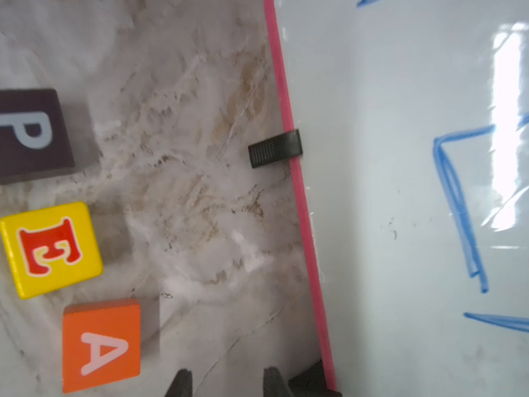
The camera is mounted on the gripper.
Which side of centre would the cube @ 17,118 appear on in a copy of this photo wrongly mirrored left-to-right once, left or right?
right
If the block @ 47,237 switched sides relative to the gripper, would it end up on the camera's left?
no
